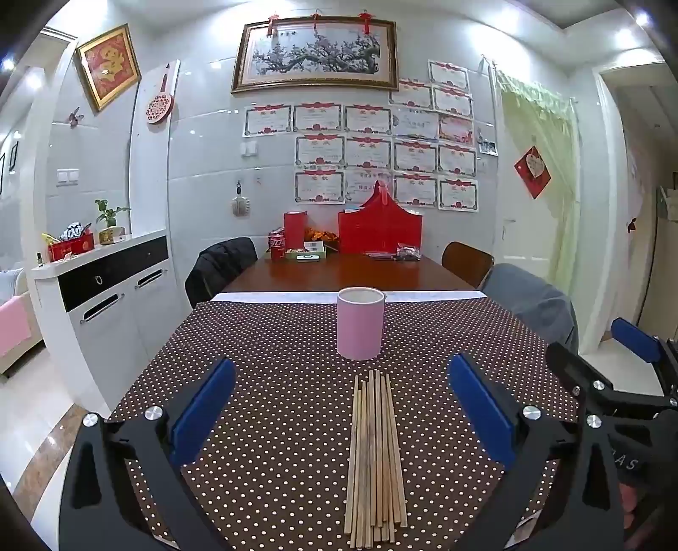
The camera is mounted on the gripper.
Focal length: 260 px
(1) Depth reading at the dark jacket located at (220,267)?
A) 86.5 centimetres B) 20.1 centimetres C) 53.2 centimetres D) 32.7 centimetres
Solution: A)
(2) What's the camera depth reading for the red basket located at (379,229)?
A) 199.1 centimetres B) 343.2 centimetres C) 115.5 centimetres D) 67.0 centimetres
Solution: C)
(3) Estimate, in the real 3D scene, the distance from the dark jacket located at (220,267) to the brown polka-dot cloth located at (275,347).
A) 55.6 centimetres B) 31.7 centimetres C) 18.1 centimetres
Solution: A)
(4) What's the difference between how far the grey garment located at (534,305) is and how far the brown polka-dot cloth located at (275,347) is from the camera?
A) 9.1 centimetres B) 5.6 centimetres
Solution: A)
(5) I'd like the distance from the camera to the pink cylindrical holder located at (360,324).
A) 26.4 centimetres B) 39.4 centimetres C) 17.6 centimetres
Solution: B)
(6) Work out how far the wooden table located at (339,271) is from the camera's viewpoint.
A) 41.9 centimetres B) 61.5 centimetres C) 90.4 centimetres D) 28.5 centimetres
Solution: C)
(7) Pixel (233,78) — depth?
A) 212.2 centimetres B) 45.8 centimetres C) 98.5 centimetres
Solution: C)
